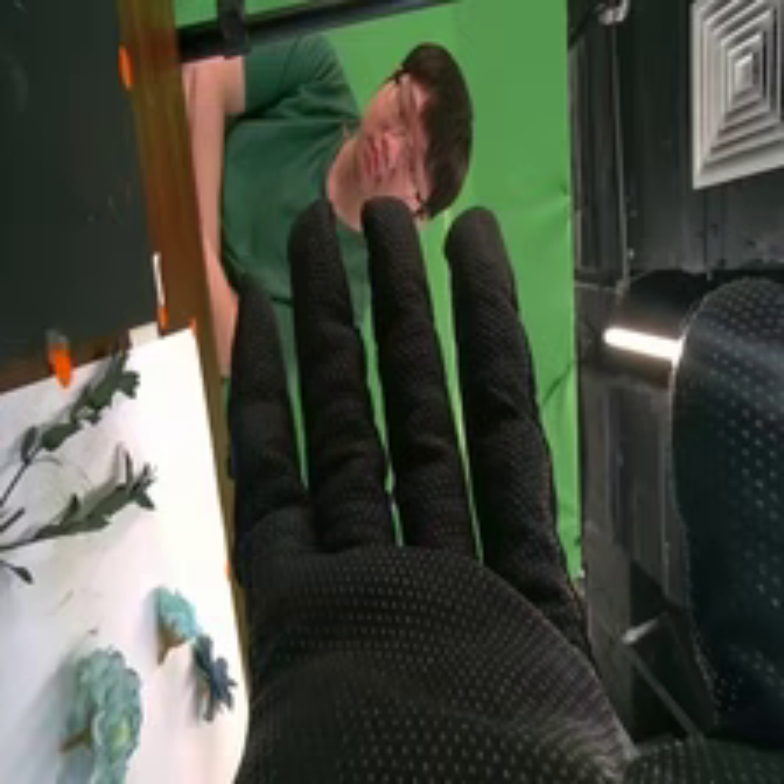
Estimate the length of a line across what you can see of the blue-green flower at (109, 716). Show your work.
Physical size ≈ 3.4 cm
Opposite edges: (73, 711), (138, 721)
Apparent size = √((138 - 73)² + (721 - 711)²) = 66 px
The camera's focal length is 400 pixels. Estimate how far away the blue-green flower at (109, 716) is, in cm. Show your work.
Distance from the camera = focal length × physical size / apparent size = 400 × 3.4 / 66 = 20.6 cm
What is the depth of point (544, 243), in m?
1.550
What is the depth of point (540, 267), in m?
1.559
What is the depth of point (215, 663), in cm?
35.7
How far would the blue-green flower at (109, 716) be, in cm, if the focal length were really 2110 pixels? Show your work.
Distance from the camera = focal length × physical size / apparent size = 2110 × 3.4 / 66 = 108.7 cm
